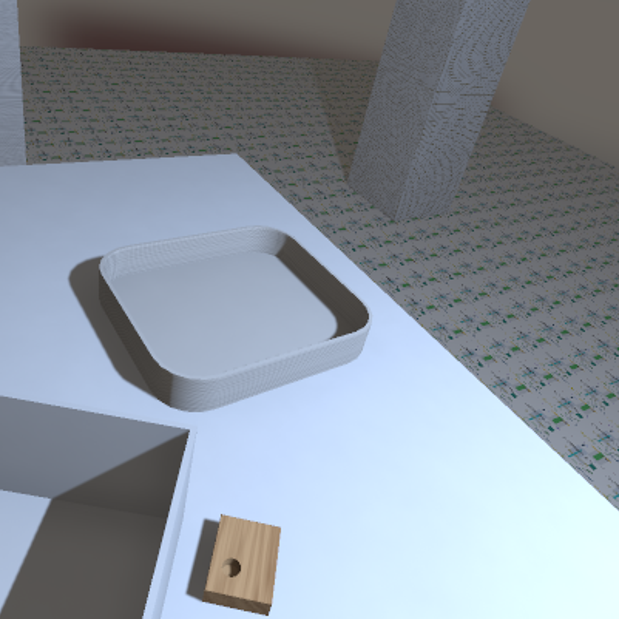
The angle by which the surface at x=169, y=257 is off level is 90 deg.
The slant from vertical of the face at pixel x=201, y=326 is 90 deg.
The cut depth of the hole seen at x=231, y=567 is 0.01 meters.
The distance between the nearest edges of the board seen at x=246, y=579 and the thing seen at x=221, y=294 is 0.12 meters.
